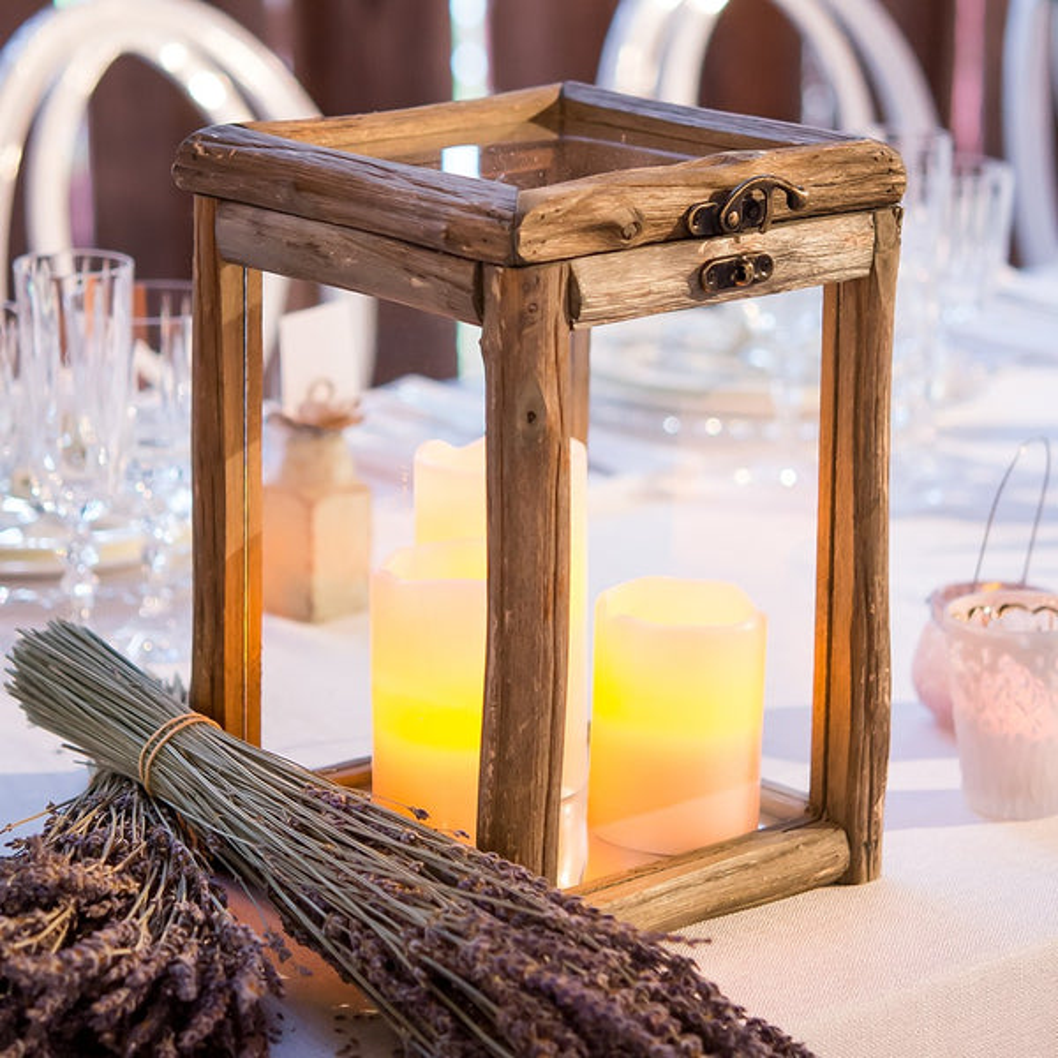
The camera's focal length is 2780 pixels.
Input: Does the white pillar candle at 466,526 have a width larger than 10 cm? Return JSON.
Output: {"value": false}
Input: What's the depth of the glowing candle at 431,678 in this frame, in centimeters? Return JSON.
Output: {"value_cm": 104.0}
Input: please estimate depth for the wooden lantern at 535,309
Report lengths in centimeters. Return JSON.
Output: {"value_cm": 93.4}
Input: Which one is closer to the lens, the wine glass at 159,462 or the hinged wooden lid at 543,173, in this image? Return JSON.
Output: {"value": "hinged wooden lid"}
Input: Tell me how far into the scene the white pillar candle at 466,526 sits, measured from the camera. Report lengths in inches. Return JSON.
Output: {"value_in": 42.9}
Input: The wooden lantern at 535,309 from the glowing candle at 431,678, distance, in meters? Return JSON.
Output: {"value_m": 0.172}
